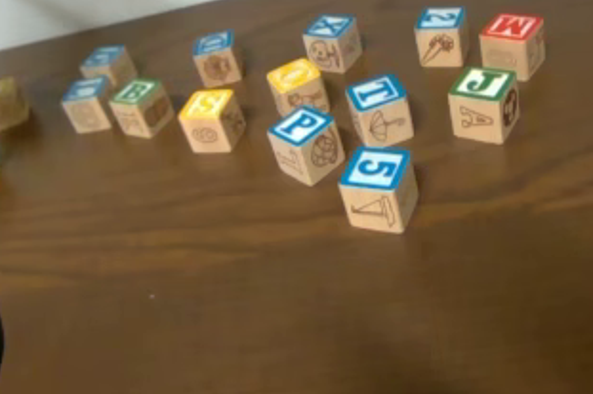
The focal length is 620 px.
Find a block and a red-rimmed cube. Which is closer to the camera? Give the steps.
Block: pixel (376, 179), depth ≈ 30.3 cm
Red-rimmed cube: pixel (511, 37), depth ≈ 37.6 cm
Compare the depths: 30.3 < 37.6
Answer: block
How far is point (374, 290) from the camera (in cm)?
28.7
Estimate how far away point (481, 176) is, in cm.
33.1
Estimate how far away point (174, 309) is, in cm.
31.0
